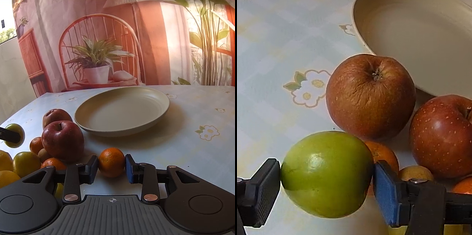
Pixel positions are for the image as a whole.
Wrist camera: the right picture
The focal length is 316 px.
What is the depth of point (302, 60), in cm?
29.0
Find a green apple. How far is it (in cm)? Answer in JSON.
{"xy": [327, 173], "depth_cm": 13.2}
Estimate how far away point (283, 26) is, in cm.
32.0
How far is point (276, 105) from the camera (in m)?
0.250
